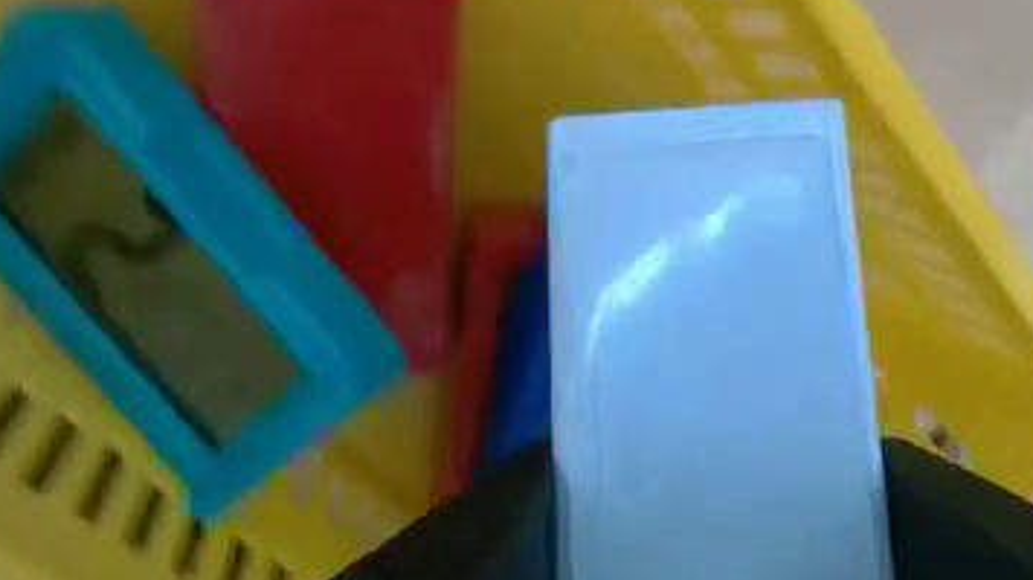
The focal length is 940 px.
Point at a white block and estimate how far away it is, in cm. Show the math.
Pixel: (718, 381)
Edge pixels: (552, 398), (874, 386)
Size in pixels = sqrt((874 - 552)**2 + (398 - 386)**2) = 322 px
True size ~ 3.3 cm
Distance from the camera = focal length * true size / size in pixels = 940 * 3.3 / 322 = 9.6 cm
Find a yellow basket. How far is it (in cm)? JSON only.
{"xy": [959, 326], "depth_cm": 14.2}
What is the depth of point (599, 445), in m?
0.096
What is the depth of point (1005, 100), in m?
0.179
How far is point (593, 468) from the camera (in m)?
0.096
